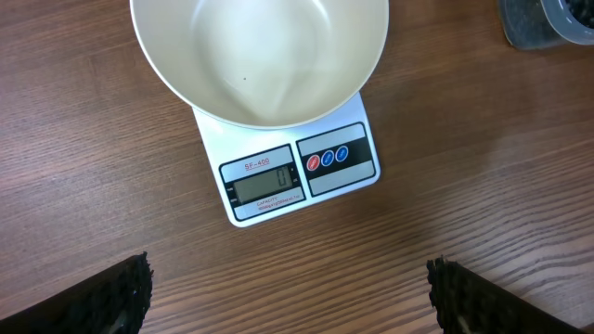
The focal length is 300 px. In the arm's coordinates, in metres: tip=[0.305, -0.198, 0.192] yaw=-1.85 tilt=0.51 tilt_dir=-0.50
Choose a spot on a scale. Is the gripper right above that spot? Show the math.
Scale: at (297, 176)
Where the gripper would land: (272, 211)
Offset right in the picture ≈ 0.023 m
Offset up in the picture ≈ 0.033 m
Picture right, in the arm's axes = (cos(yaw), sin(yaw)) = (cos(-1.85), sin(-1.85)) = (-0.276, -0.961)
Picture up, in the arm's axes = (-sin(yaw), cos(yaw)) = (0.961, -0.276)
Move = offset right × picture right + offset up × picture up = 0.023 × (-0.276, -0.961) + 0.033 × (0.961, -0.276) = (0.025, -0.031) m
Target = tip + move = (0.305, -0.198) + (0.025, -0.031) = (0.330, -0.229) m
Distance to move = √(0.025² + (-0.031)²) = 0.040 m
Lined up (within 0.02 m)? 0.040 ≥ 0.02, so no
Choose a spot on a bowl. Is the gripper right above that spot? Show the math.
Bowl: at (260, 56)
Where the gripper would land: (272, 211)
Offset right in the picture ≈ -0.013 m
Offset up in the picture ≈ 0.135 m
Picture right, in the arm's axes = (cos(yaw), sin(yaw)) = (cos(-1.85), sin(-1.85)) = (-0.276, -0.961)
Picture up, in the arm's axes = (-sin(yaw), cos(yaw)) = (0.961, -0.276)
Move = offset right × picture right + offset up × picture up = -0.013 × (-0.276, -0.961) + 0.135 × (0.961, -0.276) = (0.133, -0.025) m
Target = tip + move = (0.305, -0.198) + (0.133, -0.025) = (0.438, -0.223) m
Distance to move = √(0.133² + (-0.025)²) = 0.135 m
Lined up (within 0.02 m)? 0.135 ≥ 0.02, so no
